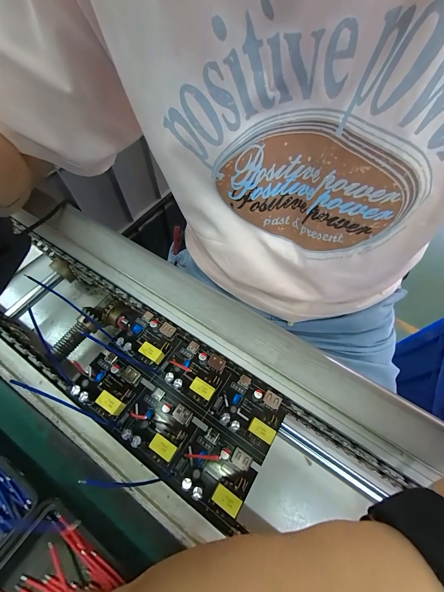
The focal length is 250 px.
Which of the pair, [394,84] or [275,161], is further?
[275,161]

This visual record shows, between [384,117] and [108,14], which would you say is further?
[108,14]

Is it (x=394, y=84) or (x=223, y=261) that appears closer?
(x=394, y=84)

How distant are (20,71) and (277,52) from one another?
193 mm

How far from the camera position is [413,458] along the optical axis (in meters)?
0.175

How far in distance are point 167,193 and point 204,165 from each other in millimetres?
676

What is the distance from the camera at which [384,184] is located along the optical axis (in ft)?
0.542

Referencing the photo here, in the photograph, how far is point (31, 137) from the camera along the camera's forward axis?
0.739 feet

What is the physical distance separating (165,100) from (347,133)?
0.137 m

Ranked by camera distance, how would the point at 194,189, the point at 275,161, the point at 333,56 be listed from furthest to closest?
the point at 194,189 > the point at 275,161 > the point at 333,56

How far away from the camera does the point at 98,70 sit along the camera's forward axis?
21.5cm

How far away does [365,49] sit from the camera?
0.485 ft

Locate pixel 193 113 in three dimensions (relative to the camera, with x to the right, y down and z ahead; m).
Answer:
(-0.022, -0.137, 0.188)

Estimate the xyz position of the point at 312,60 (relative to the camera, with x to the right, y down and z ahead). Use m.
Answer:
(0.056, -0.147, 0.156)

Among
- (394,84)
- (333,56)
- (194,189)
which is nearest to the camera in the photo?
(394,84)

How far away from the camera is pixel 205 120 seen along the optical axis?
0.188m

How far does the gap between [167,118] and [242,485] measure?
0.279 m

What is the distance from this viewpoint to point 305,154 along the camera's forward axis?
202mm

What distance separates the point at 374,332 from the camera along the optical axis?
0.367 m

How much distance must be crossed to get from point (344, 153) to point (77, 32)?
0.218 metres

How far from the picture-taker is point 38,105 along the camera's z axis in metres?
0.211

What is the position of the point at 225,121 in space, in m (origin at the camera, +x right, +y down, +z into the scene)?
(0.003, -0.133, 0.190)
